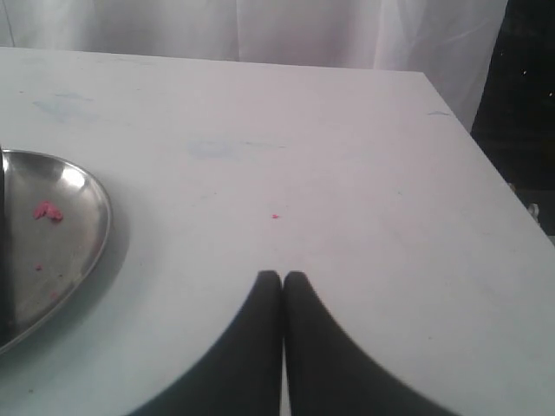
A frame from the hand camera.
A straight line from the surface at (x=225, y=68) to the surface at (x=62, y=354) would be 20.4 in long.
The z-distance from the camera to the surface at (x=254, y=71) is 27.2 in.
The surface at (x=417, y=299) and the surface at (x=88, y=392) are 9.4 in apart.
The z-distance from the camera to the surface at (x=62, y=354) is 10.9 in.
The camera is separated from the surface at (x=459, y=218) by 16.8 in.
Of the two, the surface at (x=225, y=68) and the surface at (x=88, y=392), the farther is the surface at (x=225, y=68).
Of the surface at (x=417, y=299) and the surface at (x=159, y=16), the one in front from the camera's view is the surface at (x=417, y=299).
